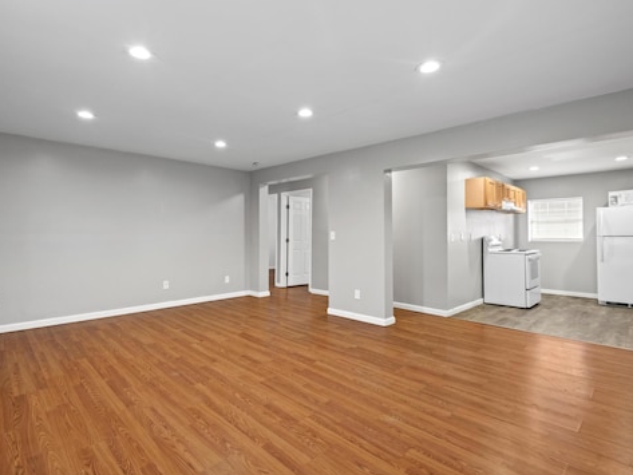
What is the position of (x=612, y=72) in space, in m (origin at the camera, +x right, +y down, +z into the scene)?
(2.20, -1.23, 2.70)

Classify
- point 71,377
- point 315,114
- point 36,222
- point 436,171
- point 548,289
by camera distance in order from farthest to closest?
point 548,289, point 436,171, point 36,222, point 315,114, point 71,377

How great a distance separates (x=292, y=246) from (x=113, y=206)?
12.8ft

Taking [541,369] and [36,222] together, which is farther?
[36,222]

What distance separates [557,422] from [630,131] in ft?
8.00

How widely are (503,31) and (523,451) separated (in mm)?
2492

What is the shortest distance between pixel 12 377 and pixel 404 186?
5540 millimetres

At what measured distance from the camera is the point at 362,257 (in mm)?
4873

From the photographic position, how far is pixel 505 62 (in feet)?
8.27

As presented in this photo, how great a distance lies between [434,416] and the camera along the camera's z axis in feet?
7.72

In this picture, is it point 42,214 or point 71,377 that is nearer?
point 71,377

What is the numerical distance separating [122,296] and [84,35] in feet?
13.0

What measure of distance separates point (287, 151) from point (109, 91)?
8.58ft

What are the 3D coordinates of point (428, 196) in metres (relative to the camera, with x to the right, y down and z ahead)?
(1.76, -0.65, 5.49)

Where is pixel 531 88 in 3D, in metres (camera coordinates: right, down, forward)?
(1.78, -1.24, 2.95)

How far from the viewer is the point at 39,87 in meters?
2.72

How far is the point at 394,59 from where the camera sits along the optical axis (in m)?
2.46

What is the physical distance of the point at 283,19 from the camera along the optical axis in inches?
77.2

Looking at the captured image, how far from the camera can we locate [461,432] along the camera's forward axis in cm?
217

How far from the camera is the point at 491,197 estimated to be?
19.4 ft

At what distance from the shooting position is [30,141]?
4136 millimetres

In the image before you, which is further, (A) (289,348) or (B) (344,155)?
(B) (344,155)

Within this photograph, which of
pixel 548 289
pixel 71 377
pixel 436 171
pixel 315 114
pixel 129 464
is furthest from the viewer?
pixel 548 289
